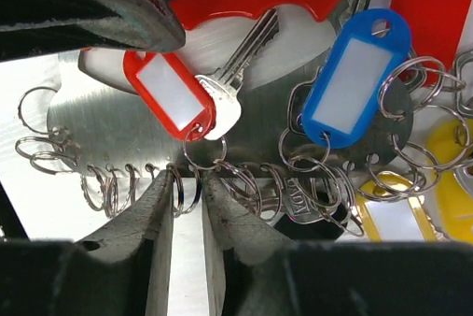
Input: When swapping the stamped key located at (222, 84) and the blue-tagged key located at (340, 107), which object travels toward the left of the frame: the stamped key located at (222, 84) or the blue-tagged key located at (340, 107)? Return JSON.
Output: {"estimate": "the blue-tagged key"}
Input: To crop this photo so the red-tagged key located at (161, 79) stays in but the blue-tagged key located at (340, 107) is cut off, which side should I trim from, right or left? Return JSON.
Output: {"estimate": "right"}
